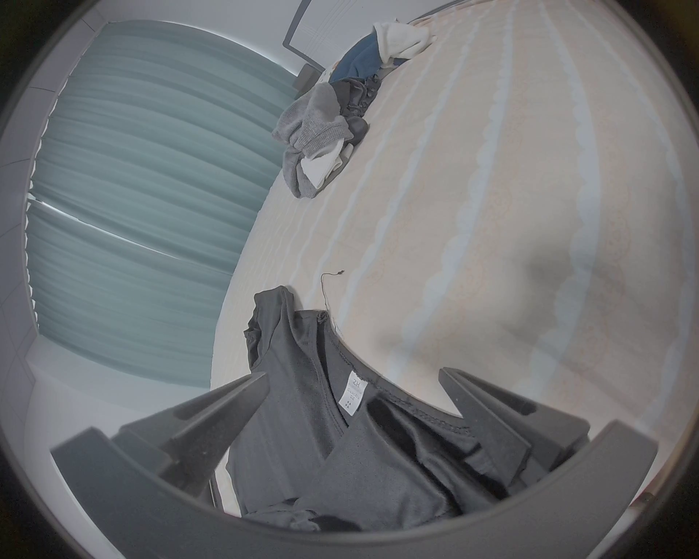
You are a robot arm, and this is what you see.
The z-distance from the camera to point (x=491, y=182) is 0.11 meters.
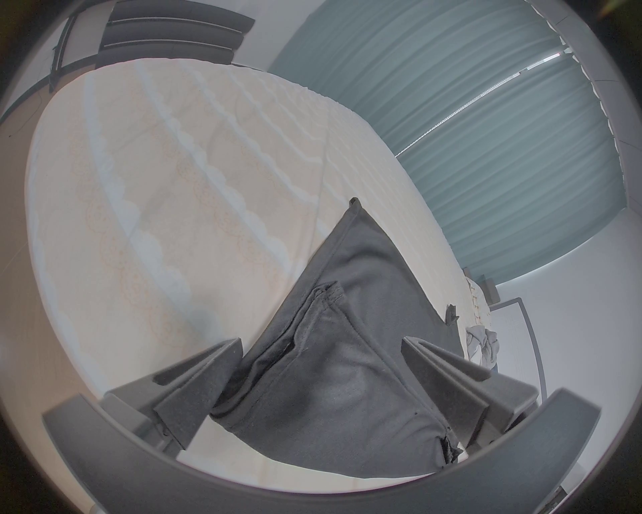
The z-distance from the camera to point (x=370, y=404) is 0.14 meters.
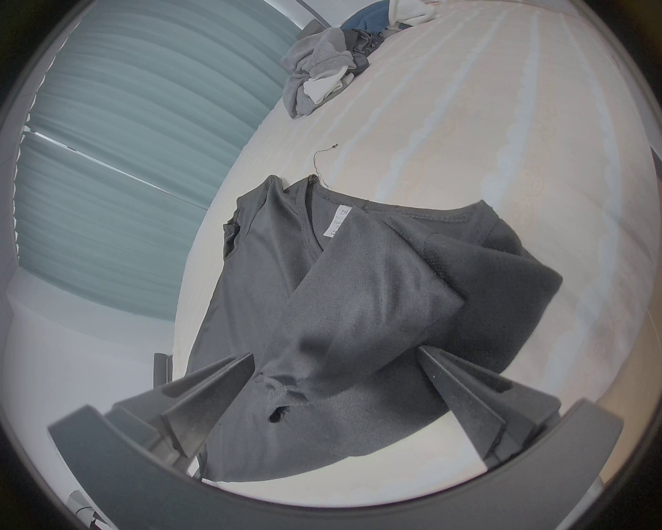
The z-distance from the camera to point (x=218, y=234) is 0.51 meters.
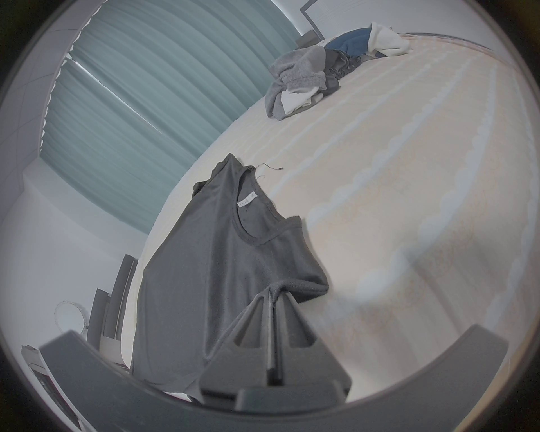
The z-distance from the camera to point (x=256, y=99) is 1.22 meters.
